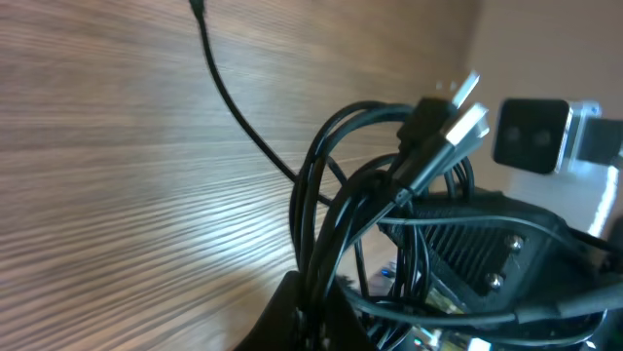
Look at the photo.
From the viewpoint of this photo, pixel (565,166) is 16.9 cm away.
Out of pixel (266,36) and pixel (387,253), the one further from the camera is pixel (387,253).
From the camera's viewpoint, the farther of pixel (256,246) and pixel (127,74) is pixel (256,246).
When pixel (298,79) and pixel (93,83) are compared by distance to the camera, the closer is pixel (93,83).
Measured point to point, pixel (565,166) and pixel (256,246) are 27.8 cm apart.
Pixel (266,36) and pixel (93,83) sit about 14.1 cm from each other.
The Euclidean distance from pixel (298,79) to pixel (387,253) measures 50.6 cm.
